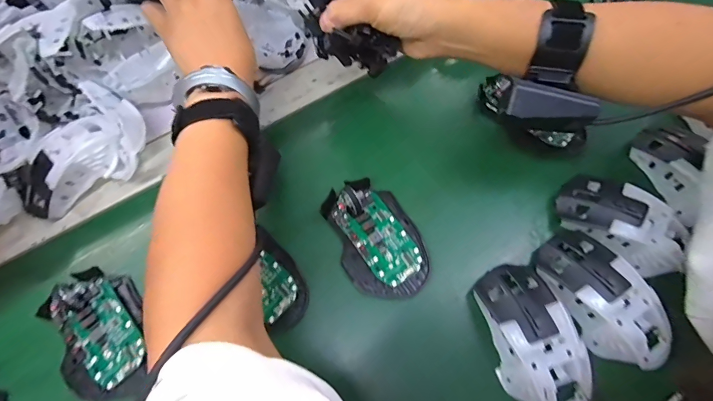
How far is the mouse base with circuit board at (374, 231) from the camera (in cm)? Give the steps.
Opposite edges: (352, 180), (401, 299)
Real size ~ 11.2 cm
Apparent size = sqrt((401 - 352)**2 + (299 - 180)**2) = 129 px
Focal length ~ 370 px
Depth = focal length * real size / apparent size = 370 * 11.2 / 129 = 32.1 cm
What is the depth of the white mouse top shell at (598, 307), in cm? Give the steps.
Opposite edges: (563, 230), (655, 369)
Real size ~ 13.4 cm
Apparent size = sqrt((655 - 563)**2 + (369 - 230)**2) = 167 px
Depth = focal length * real size / apparent size = 370 * 13.4 / 167 = 29.7 cm
